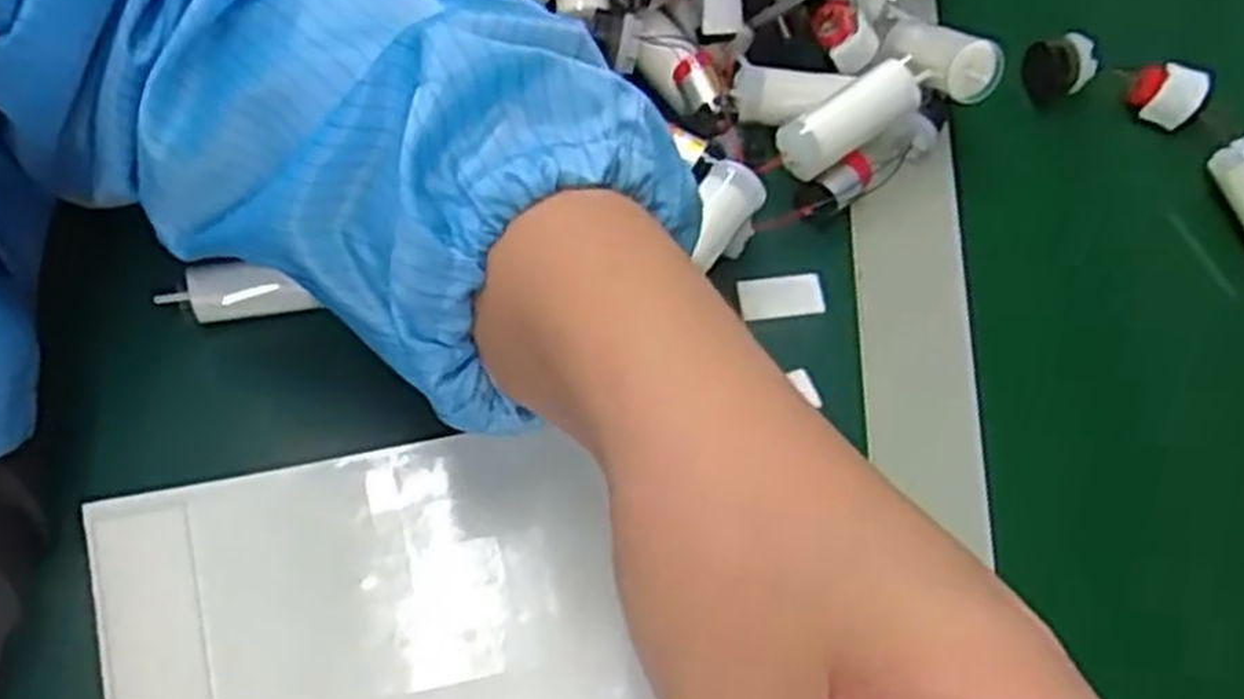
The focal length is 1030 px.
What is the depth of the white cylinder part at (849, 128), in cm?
36.3
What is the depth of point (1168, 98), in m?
0.392
